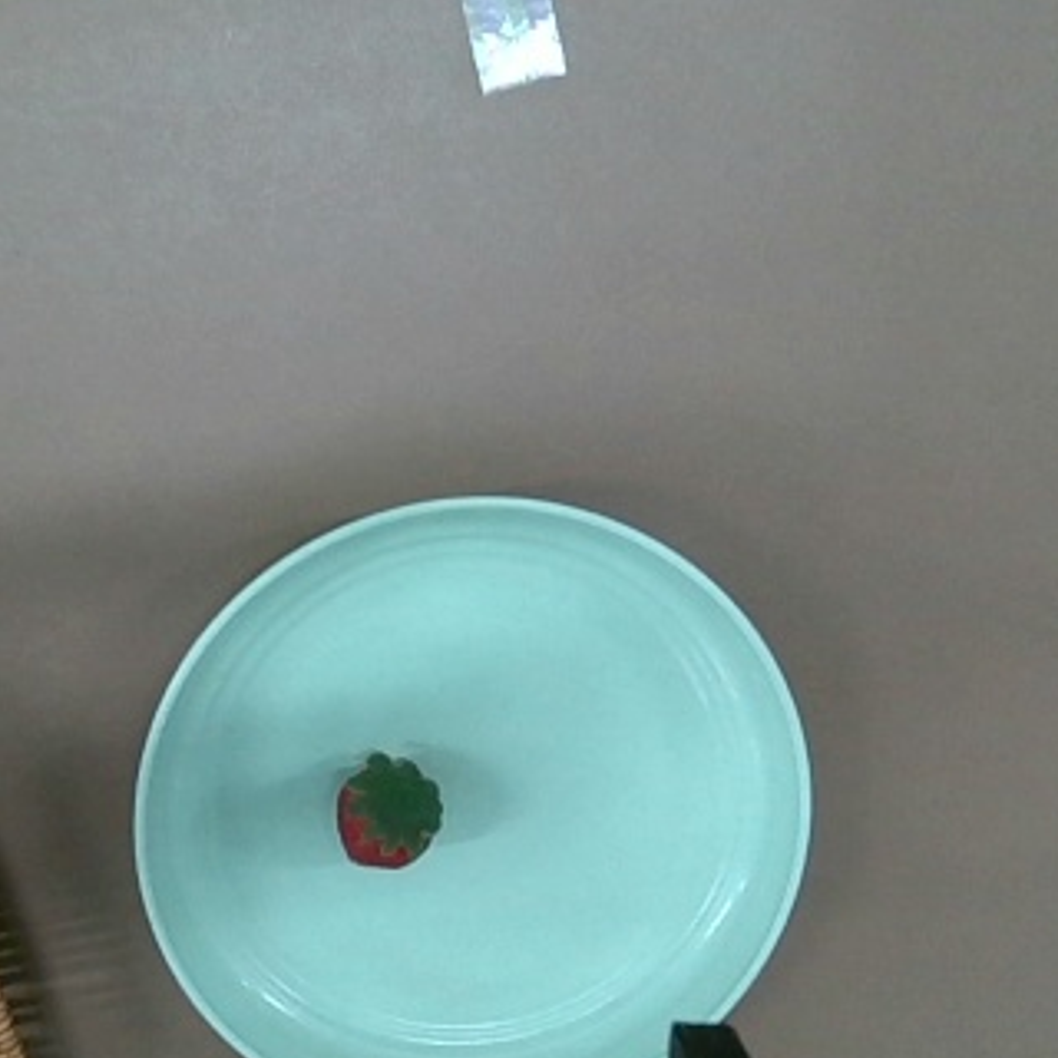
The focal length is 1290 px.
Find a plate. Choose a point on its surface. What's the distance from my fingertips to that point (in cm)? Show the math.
Where the fingertips would meet: at (293, 1051), depth ≈ 16.4 cm
Plate: at (629, 719), depth ≈ 38.5 cm
Forward = object depth - fingertip depth = 38.5 - 16.4 = 22.1 cm
Right of the fingertips ≈ 8.7 cm
Down from the fingertips ≈ -1.6 cm
Distance = sqrt(forward^2 + right^2 + down^2) = sqrt(22.1^2 + 8.7^2 + (-1.6)^2) = 23.8 cm
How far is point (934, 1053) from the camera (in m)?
0.422
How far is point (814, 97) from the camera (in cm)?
35.5
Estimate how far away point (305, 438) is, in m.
0.370
